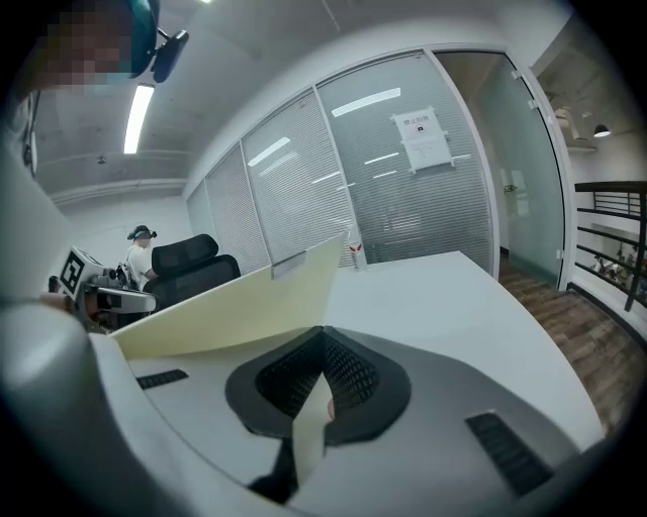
Operator: What is the Euclidean distance between the surface at column 370, row 298 and the surface at column 367, row 116, in cm? No need to be exact. Spell it out.
Robot: one hundred twenty-nine centimetres
Operator: Is the surface at column 367, row 116 or the surface at column 225, row 212 the nearer one?
Robot: the surface at column 367, row 116
Operator: I'd like the distance from the camera to the surface at column 297, row 164. Use cm. No need to be exact. Spell it out.
Robot: one hundred twenty-six centimetres
Operator: Identify the one closer to the camera: the surface at column 380, row 256 or the surface at column 414, row 227.
Robot: the surface at column 414, row 227
